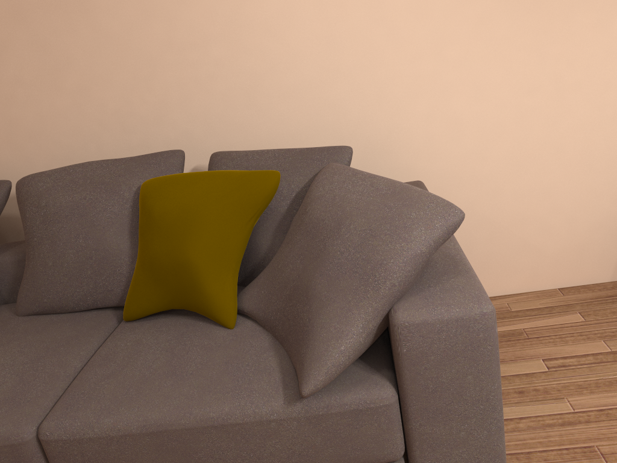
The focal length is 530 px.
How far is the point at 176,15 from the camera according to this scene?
2468 mm

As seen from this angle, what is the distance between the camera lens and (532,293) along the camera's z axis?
280cm

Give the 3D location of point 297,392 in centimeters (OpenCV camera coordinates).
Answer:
(-3, 43, 144)

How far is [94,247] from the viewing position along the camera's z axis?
82.2 inches

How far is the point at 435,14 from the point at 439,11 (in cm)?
2

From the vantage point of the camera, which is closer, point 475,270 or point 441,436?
point 441,436

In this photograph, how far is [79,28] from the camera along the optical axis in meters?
2.51

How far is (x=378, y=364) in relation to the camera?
4.93 ft

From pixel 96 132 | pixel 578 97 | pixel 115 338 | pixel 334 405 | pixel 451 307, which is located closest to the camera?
pixel 451 307

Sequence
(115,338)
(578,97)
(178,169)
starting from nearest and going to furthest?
(115,338) → (178,169) → (578,97)

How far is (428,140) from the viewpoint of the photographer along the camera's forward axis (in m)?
2.59

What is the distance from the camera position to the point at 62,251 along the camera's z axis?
2.12m

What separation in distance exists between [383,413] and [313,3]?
1.82 meters

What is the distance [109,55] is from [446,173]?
172 centimetres

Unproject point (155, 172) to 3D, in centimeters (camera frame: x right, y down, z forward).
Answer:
(-63, -24, 221)

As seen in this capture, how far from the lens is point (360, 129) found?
259 cm

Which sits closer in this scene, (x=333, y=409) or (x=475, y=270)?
(x=333, y=409)

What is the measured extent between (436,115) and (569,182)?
0.74 metres

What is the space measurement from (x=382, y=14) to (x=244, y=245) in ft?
4.28

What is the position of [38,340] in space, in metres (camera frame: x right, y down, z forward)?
(-1.00, 0.40, 1.97)

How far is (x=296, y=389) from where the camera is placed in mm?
1454

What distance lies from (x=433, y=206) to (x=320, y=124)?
1.31 m

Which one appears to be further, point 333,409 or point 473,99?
point 473,99
